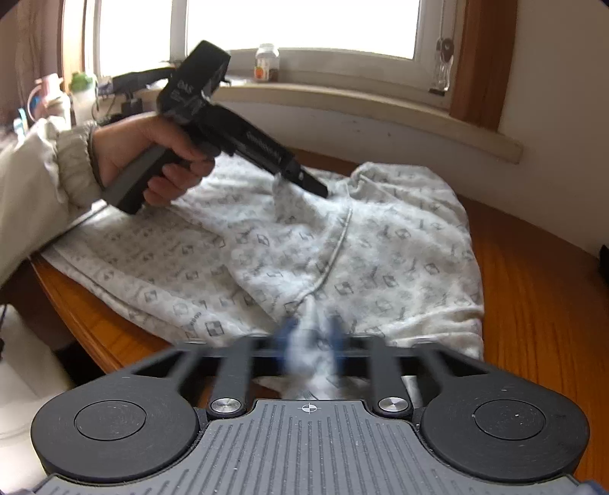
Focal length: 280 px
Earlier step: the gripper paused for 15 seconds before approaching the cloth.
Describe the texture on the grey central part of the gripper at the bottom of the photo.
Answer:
Parallel raised ridges
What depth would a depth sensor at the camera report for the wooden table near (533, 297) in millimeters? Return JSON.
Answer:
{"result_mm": 219}
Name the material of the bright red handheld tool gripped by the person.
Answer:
The handheld tool is black, not red; its material is unclear.
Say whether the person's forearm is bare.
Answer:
No, a pale sleeve covers it.
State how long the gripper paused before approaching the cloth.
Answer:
15 seconds
